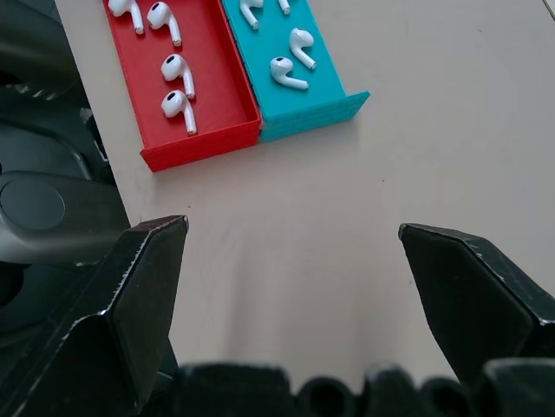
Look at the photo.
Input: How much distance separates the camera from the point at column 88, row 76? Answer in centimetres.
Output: 23.0 centimetres
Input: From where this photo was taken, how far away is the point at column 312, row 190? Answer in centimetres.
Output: 22.8 centimetres
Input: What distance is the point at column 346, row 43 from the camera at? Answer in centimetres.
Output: 26.0 centimetres
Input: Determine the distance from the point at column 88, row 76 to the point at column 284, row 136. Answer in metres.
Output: 0.140 metres
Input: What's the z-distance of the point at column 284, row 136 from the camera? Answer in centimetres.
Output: 23.3 centimetres
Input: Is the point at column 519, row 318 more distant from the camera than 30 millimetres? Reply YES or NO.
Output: YES
